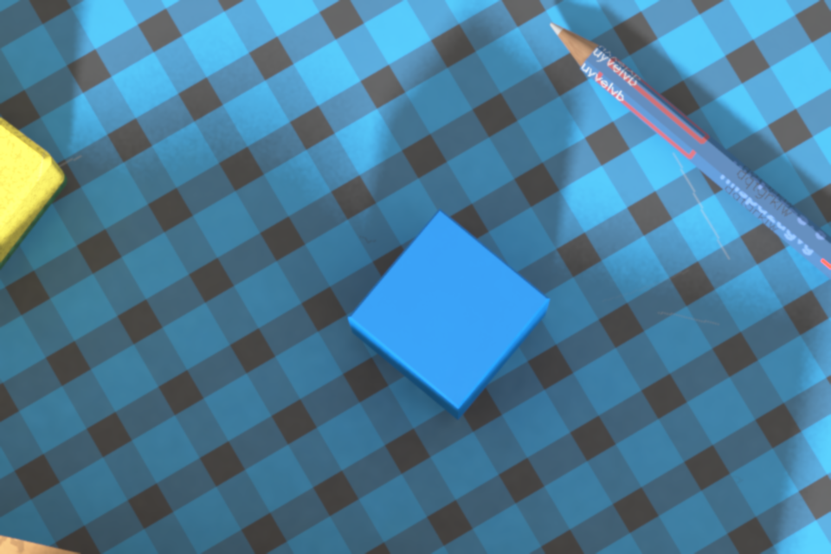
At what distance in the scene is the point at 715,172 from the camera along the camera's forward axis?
874mm

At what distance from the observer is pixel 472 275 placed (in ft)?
2.751

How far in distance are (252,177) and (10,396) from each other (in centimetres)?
9.5

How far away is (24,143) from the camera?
84.6 centimetres

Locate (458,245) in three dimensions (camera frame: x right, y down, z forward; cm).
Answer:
(1.2, -0.9, 84.0)

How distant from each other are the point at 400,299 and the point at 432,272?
0.039 feet

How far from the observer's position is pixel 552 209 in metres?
0.881

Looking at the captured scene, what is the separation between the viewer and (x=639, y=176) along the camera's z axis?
2.893ft

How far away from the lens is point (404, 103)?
0.885 m

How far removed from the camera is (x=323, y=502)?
2.856 ft

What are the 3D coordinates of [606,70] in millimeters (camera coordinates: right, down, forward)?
(55, -60, 877)

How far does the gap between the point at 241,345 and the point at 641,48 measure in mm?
146

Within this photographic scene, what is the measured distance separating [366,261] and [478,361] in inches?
2.40

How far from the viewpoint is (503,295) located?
83.8 centimetres

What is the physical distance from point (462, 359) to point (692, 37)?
0.415ft

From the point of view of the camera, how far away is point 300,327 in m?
0.877

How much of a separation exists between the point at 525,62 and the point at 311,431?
0.125m

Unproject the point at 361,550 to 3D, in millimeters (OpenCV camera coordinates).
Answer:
(-16, 79, 869)
